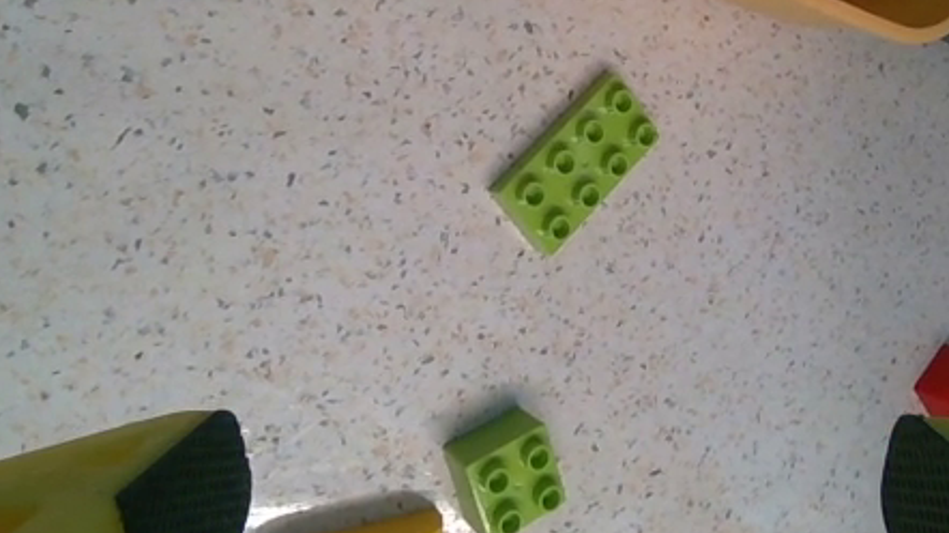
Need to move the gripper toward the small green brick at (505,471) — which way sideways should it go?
Left

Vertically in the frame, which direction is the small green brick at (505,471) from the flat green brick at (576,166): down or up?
Down

